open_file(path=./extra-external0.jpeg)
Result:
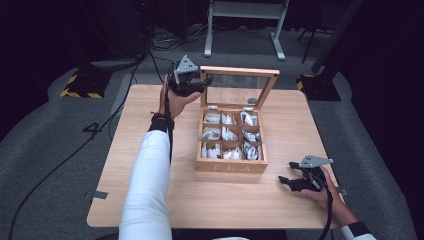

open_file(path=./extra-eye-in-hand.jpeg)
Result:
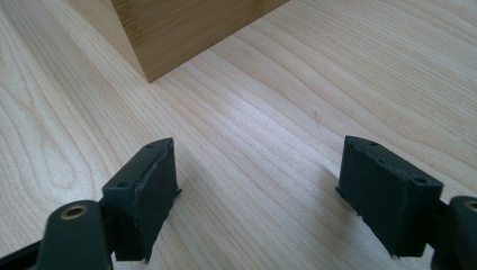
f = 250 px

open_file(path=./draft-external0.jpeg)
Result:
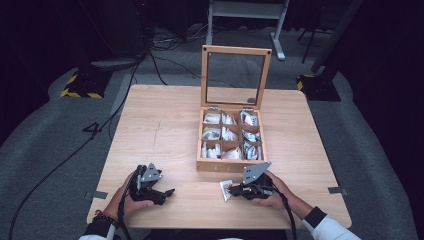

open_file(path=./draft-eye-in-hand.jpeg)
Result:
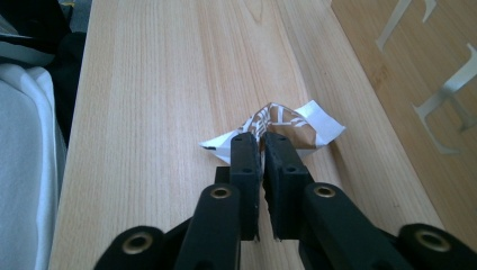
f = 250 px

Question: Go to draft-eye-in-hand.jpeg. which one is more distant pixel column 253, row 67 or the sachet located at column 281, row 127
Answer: pixel column 253, row 67

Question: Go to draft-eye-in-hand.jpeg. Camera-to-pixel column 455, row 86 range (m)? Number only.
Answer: 0.091

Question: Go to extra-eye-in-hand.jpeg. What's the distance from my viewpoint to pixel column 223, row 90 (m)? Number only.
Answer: 0.130

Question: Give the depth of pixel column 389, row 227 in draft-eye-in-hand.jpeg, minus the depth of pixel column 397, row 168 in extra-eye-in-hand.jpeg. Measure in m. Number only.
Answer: 0.041

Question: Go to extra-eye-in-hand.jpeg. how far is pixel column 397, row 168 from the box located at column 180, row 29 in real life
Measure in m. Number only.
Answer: 0.111

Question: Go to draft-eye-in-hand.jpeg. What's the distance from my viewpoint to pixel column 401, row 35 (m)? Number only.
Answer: 0.115

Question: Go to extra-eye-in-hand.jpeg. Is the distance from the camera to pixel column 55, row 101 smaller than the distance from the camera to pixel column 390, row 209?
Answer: No.

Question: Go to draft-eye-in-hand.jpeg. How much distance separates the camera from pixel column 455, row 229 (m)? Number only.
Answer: 0.101

